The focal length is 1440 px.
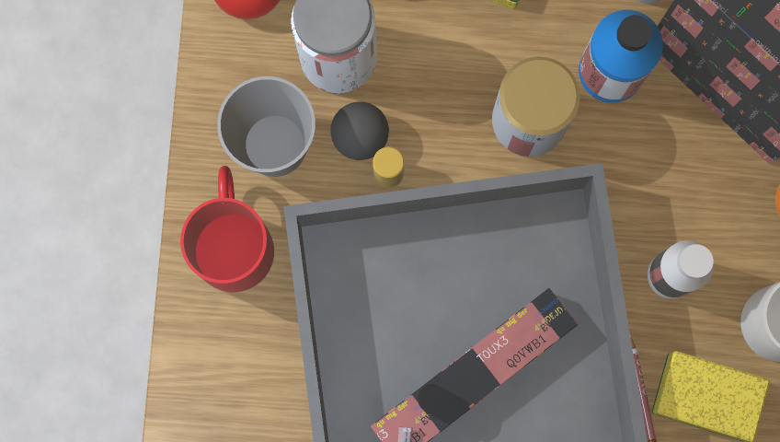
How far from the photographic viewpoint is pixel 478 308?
1.394 metres

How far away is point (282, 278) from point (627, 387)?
347 mm

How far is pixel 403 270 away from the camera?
1.400 m

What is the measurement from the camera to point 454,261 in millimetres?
1401

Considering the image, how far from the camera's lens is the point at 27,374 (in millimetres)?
2170

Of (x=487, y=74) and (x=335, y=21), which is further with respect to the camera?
(x=487, y=74)

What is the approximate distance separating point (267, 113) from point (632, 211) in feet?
1.217

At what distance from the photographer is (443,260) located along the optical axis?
55.16 inches

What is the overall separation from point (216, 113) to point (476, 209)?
0.901ft

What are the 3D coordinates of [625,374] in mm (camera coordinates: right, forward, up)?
(215, 1313, -140)

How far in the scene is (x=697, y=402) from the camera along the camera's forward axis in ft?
4.427

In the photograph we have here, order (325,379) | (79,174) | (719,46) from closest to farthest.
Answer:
(719,46), (325,379), (79,174)

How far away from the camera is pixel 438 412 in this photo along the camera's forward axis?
1.324 m

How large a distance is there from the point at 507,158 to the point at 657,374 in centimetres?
25.5

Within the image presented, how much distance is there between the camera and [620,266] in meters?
1.403

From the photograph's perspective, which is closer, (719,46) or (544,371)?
(719,46)

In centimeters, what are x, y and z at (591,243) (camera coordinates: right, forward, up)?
(19.7, 140.2, -2.2)
